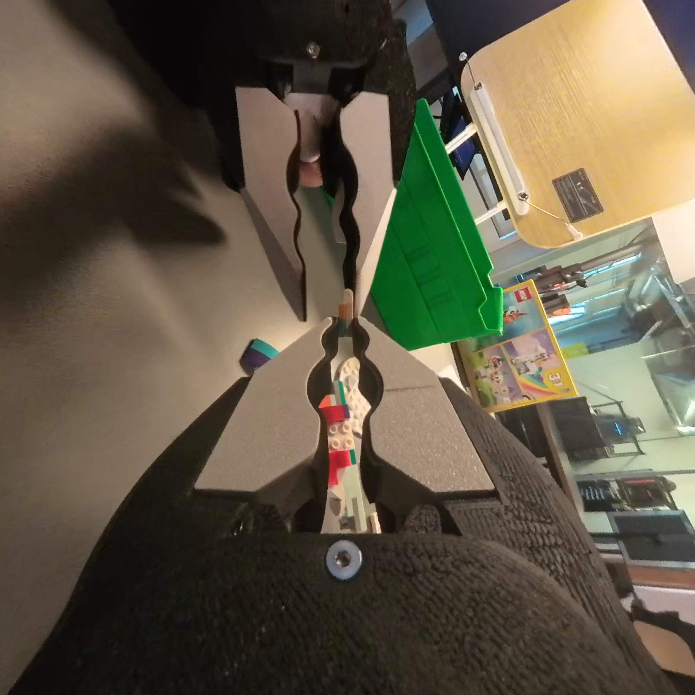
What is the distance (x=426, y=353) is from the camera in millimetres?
409

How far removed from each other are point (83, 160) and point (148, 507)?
5.93 inches

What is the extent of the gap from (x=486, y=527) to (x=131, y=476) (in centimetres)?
11.7

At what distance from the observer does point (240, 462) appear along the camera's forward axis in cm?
7.0

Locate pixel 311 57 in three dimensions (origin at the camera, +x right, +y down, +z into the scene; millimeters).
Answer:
(-15, -123, 130)

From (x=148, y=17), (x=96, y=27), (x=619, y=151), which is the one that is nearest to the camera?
(x=96, y=27)

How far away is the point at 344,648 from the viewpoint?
4.1 centimetres

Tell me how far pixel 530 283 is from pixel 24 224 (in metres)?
0.567

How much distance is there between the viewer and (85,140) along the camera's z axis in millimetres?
135

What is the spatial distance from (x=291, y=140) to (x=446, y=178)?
0.358m

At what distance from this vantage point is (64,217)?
119mm

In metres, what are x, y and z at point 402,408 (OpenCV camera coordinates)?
(0.015, 0.017, 0.084)

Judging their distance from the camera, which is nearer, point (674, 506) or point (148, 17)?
point (148, 17)

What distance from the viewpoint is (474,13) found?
108.4 cm

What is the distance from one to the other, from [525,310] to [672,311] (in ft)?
21.437

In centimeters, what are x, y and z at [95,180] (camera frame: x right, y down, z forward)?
(-10.9, -7.2, 13.3)

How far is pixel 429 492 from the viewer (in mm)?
64

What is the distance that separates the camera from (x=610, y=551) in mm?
3917

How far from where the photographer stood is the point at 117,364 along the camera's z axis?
11.7cm

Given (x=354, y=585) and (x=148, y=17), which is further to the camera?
(x=148, y=17)

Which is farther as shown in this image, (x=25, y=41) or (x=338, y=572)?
(x=25, y=41)

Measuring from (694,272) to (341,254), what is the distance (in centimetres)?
69.6

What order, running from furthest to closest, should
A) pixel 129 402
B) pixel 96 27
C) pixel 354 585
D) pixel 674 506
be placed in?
1. pixel 674 506
2. pixel 96 27
3. pixel 129 402
4. pixel 354 585
